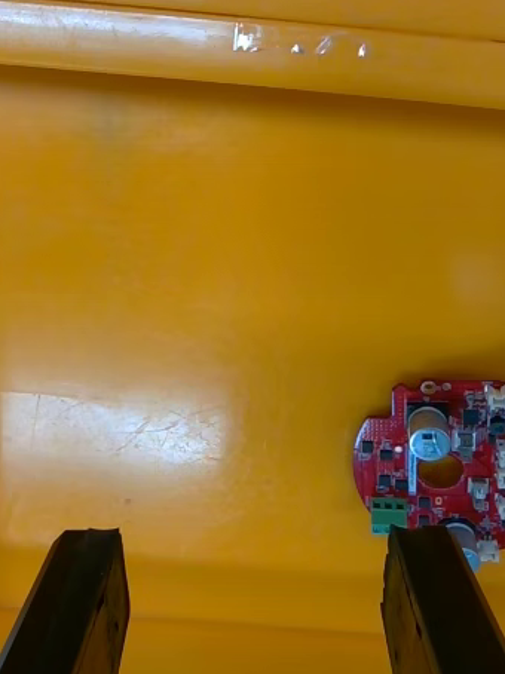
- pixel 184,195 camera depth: 212 mm
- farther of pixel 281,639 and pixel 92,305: pixel 281,639
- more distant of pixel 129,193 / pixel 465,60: pixel 129,193
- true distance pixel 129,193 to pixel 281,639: 239 mm
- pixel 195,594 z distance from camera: 307 mm
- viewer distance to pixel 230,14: 129 mm
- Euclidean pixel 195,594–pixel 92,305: 163 mm
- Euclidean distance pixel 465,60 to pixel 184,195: 112 mm
